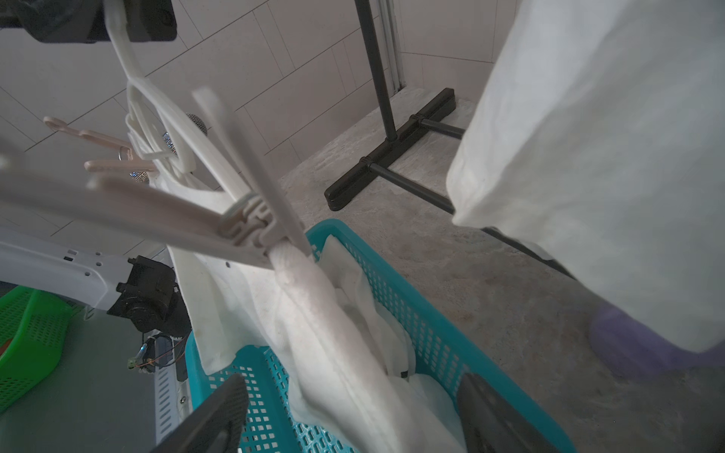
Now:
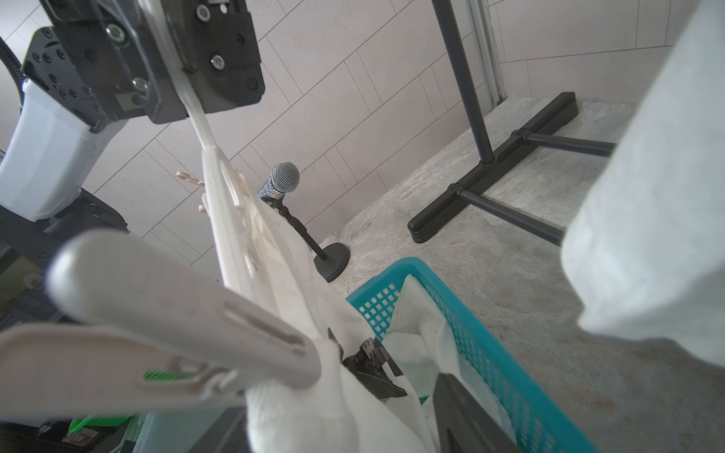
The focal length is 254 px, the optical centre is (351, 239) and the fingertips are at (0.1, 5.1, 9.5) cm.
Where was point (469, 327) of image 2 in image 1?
[382, 272]
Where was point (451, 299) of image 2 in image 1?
[367, 251]
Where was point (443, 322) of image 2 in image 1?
[360, 272]
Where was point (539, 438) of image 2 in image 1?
[438, 351]
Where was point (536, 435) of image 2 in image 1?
[436, 350]
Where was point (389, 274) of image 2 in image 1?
[312, 234]
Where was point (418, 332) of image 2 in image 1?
[339, 286]
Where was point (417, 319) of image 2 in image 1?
[338, 275]
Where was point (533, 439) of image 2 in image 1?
[433, 354]
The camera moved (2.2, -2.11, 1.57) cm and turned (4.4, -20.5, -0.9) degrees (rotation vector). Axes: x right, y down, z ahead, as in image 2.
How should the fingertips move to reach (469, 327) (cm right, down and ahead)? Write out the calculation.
Same point in image 1: (382, 272)
Lens distortion: small, but non-square pixels can throw off triangulation
Depth by eye ≈ 24.2 cm
Right of the camera ≈ 11.3 cm
Down from the camera ≈ 7.8 cm
From the fingertips = (right, down, depth) - fingertips = (11.3, 7.8, 24.2) - (0.1, 5.1, 9.5) = (11.2, 2.7, 14.7) cm
Would closing now pinch that exact spot? no
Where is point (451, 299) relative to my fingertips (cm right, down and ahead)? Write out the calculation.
Same point in image 1: (367, 251)
Lens distortion: small, but non-square pixels can throw off triangulation
Depth by eye ≈ 27.2 cm
Right of the camera ≈ 10.7 cm
Down from the camera ≈ 6.0 cm
From the fingertips = (right, down, depth) - fingertips = (10.7, 6.0, 27.2) - (0.1, 5.1, 9.5) = (10.6, 0.9, 17.7) cm
Would closing now pinch that exact spot? no
